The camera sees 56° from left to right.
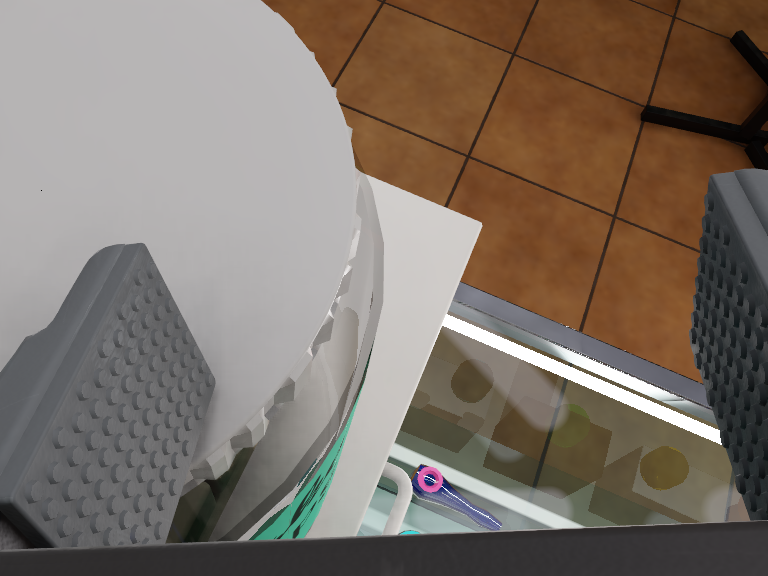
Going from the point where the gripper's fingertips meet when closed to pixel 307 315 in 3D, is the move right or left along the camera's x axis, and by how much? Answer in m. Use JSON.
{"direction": "left", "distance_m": 0.025}

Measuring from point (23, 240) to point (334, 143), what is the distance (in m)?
0.076

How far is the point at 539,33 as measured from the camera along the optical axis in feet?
6.947

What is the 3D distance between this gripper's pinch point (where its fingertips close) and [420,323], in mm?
270

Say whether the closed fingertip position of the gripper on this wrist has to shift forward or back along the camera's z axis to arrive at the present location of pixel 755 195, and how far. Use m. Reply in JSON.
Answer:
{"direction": "back", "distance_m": 0.028}

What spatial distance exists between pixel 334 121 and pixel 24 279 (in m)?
0.083

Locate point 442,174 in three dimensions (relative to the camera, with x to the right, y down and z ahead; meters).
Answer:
(0.149, -0.289, 1.840)

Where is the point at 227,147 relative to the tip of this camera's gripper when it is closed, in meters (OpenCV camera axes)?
(-0.046, -0.036, 0.049)

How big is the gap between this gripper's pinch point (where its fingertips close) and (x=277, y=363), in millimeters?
42

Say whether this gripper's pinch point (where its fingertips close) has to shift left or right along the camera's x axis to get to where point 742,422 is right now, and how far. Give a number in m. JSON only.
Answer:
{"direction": "right", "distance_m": 0.044}

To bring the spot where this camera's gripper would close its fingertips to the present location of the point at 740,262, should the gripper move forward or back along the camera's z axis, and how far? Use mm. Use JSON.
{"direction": "back", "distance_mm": 32}

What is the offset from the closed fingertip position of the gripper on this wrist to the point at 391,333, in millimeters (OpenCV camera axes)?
(-3, 24, 264)

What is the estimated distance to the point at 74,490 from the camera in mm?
100

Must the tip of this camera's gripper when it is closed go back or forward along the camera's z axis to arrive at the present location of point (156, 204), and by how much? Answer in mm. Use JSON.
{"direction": "forward", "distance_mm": 39}

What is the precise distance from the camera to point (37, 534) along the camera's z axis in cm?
9.4

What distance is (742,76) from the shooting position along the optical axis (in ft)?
7.053

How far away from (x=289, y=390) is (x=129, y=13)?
4.47 inches

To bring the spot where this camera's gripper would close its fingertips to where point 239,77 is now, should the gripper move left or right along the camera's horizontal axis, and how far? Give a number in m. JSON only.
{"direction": "left", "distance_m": 0.045}

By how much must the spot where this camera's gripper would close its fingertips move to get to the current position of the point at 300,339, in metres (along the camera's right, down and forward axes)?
(-0.026, 0.010, 0.028)

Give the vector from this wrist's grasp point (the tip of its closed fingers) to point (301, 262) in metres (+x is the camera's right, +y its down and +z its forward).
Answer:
(-0.027, -0.007, 0.037)
